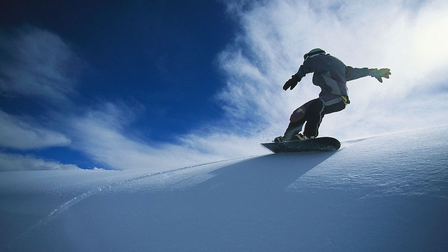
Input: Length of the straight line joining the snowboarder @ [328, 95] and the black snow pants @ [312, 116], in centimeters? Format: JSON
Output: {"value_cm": 45.6}
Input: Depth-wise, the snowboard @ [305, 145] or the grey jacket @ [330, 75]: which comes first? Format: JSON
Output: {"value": "snowboard"}
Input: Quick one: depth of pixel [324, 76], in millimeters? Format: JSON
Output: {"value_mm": 3279}
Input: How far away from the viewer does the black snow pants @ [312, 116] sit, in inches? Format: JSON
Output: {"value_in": 122.2}
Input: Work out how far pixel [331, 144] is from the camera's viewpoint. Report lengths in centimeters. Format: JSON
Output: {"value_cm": 269.3}
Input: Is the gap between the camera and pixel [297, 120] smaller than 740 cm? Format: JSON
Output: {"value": true}
